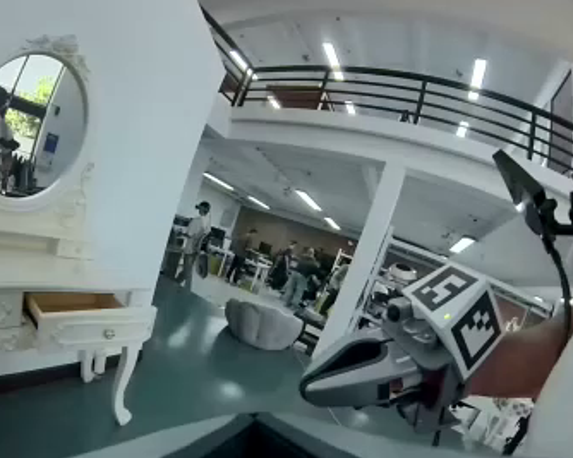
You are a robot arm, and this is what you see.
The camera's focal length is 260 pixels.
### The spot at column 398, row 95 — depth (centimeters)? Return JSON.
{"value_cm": 336.9}

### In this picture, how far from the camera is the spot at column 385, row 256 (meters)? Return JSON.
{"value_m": 3.068}

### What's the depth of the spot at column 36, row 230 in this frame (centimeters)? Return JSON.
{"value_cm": 76.9}

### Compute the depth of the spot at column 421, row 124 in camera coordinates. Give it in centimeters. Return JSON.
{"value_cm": 323.7}

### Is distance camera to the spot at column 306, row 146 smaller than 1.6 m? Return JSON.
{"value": false}

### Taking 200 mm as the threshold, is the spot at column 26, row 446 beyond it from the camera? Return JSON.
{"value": true}

